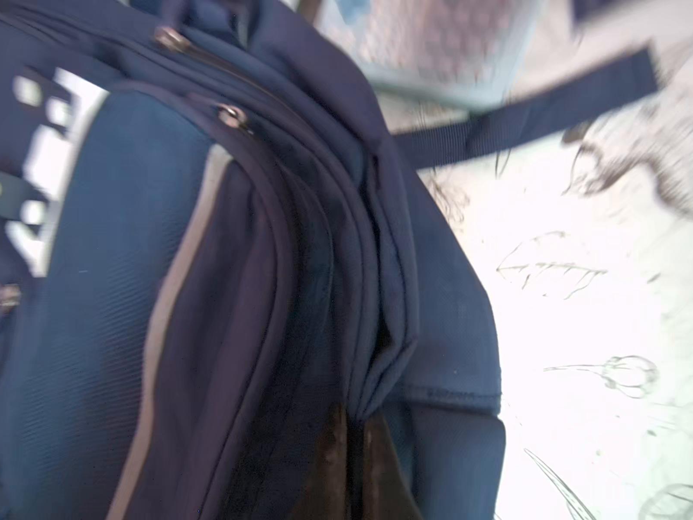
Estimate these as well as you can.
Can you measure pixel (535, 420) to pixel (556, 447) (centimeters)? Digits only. 1.5
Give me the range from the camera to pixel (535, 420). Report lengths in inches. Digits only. 5.9
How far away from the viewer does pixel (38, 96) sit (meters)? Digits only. 0.157
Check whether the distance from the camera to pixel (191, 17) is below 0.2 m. yes
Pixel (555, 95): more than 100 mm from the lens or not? yes
